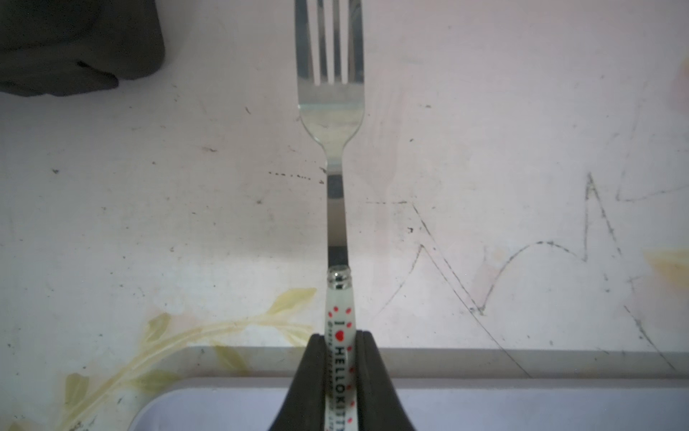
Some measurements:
Operator: The spot at pixel 567,100 and the spot at pixel 187,75: distance, in centimeters?
Robot: Approx. 21 centimetres.
Operator: what is distance between the spot at pixel 604,138 and the spot at pixel 168,29
In centimeters, please.
Robot: Approx. 25 centimetres.
Operator: Based on this photo, what's the distance between the spot at pixel 408,103 and the spot at pixel 334,328, in centimeters?
Robot: Approx. 11 centimetres.
